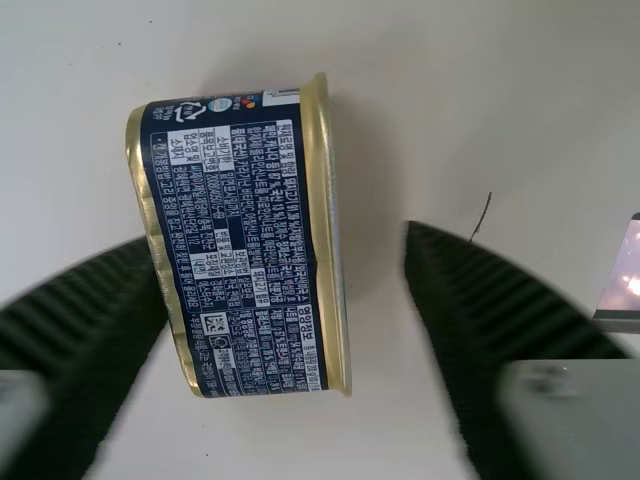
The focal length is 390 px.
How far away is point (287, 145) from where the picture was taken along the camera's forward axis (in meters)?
0.09

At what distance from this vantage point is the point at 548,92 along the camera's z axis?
14.9 centimetres

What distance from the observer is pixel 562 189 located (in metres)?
0.16

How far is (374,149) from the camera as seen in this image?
149 mm

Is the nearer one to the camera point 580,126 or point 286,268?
point 286,268

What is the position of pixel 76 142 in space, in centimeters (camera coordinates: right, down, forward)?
(-8.7, -3.4, 13.8)

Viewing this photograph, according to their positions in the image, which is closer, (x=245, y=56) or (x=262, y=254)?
(x=262, y=254)

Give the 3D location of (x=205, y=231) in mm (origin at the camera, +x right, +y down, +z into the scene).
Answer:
(-29, -2, 99)

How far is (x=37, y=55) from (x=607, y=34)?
7.88 inches

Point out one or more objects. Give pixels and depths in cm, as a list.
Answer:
- can [241,250]: 10.1 cm

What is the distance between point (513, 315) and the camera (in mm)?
82

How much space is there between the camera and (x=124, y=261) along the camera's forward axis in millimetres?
104

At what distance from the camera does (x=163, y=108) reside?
0.318 ft

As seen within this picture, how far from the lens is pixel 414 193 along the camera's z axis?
6.17 inches

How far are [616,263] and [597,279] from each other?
0.01 metres

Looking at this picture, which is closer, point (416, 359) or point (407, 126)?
point (407, 126)

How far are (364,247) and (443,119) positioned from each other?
0.06 m

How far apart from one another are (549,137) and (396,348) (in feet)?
0.36
